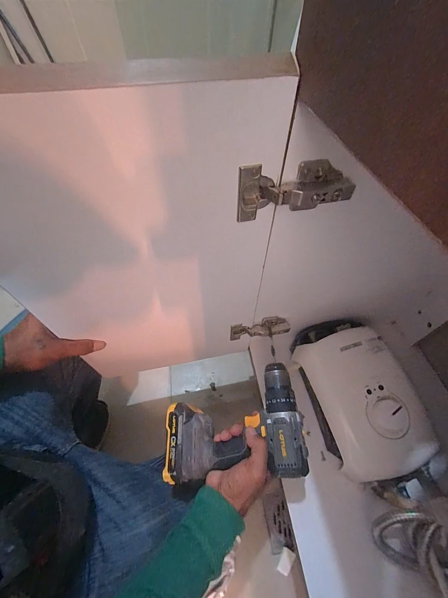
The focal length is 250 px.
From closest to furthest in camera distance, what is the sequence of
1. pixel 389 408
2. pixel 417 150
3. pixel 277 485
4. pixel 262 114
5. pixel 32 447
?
pixel 262 114
pixel 417 150
pixel 32 447
pixel 389 408
pixel 277 485

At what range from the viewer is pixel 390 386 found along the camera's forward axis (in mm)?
432

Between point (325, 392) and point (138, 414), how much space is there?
490 millimetres

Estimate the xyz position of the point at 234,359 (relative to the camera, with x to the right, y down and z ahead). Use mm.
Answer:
(33, 182, 758)

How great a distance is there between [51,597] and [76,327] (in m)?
0.310

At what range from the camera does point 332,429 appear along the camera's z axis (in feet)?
1.453

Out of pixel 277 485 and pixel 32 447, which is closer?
pixel 32 447

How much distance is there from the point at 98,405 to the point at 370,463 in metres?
0.609

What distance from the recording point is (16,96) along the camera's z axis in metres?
0.166

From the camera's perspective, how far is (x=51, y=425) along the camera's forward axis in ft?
1.315

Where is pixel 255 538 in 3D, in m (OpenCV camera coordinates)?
(0.069, 0.529, 0.555)

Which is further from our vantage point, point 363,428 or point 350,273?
point 350,273

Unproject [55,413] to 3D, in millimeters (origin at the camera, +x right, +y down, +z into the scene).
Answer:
(-278, 188, 413)

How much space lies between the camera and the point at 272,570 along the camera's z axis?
1.709 feet

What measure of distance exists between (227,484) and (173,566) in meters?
0.101

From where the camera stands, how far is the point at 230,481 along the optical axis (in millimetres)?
351

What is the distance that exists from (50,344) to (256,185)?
1.226 ft

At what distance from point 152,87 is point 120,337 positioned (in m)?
0.365

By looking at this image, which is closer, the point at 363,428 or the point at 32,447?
the point at 32,447

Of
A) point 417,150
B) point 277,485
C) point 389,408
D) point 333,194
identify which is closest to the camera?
point 333,194

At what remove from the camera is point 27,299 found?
320mm

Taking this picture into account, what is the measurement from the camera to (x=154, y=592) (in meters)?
0.276

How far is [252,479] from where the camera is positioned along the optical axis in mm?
339
